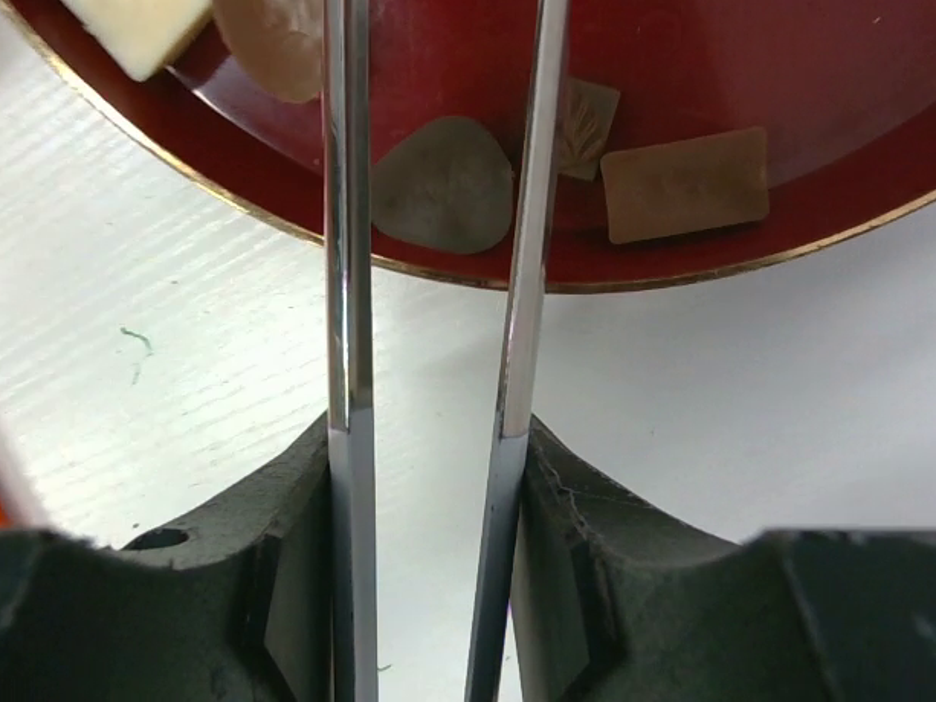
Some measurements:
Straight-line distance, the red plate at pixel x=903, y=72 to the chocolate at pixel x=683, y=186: 58 millimeters.
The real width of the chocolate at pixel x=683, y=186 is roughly 20 millimeters.
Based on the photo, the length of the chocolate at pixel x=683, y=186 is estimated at 36 millimeters.
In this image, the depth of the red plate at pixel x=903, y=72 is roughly 151 millimeters.
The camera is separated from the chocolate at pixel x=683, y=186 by 150 millimeters.
